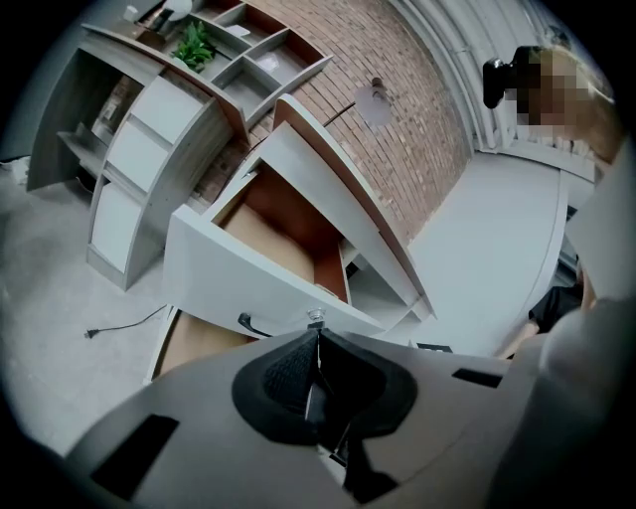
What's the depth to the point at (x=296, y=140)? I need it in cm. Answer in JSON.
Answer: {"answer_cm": 23.3}
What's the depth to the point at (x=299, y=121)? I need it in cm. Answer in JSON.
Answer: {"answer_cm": 19.0}
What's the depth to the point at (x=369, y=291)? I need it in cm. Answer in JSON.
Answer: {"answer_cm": 86.4}
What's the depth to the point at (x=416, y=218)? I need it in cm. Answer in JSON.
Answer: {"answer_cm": 116.8}
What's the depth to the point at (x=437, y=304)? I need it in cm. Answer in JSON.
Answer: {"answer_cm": 86.4}
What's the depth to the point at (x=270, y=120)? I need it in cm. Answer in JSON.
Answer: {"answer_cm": 57.9}
